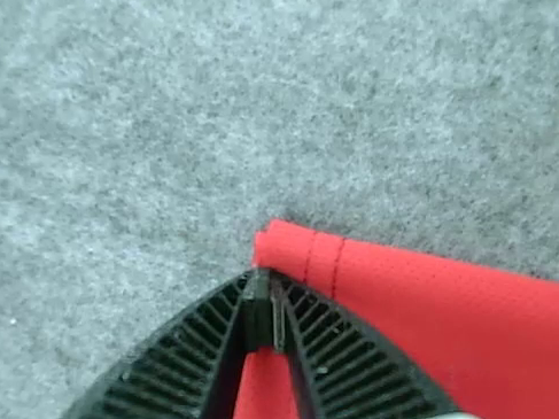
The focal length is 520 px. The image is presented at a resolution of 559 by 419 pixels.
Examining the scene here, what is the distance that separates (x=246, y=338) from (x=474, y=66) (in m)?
0.078

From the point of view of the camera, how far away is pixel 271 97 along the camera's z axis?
0.120 meters

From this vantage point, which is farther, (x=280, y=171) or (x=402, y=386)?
(x=280, y=171)

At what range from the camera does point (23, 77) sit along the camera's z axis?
0.126 m

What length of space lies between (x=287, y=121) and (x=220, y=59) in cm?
2.1

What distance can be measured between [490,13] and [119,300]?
0.358 ft

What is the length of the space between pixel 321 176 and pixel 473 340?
5.0 cm

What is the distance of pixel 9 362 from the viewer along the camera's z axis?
134 millimetres

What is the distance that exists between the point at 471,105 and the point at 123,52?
0.081 m

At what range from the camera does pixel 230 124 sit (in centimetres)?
12.1

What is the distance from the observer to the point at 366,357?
91 millimetres

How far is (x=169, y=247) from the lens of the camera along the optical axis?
12.6cm

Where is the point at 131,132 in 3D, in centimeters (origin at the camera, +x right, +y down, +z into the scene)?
(-3.5, -1.8, 12.4)

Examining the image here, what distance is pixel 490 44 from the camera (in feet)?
0.373

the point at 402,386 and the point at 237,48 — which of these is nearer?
the point at 402,386

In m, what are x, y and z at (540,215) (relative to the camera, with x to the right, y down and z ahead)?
(0.060, 0.001, 0.116)

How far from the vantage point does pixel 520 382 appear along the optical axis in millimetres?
114

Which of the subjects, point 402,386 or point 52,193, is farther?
point 52,193

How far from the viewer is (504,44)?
0.372ft

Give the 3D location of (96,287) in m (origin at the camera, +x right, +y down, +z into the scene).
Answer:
(-0.044, 0.019, 0.129)

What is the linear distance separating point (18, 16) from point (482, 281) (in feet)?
0.400
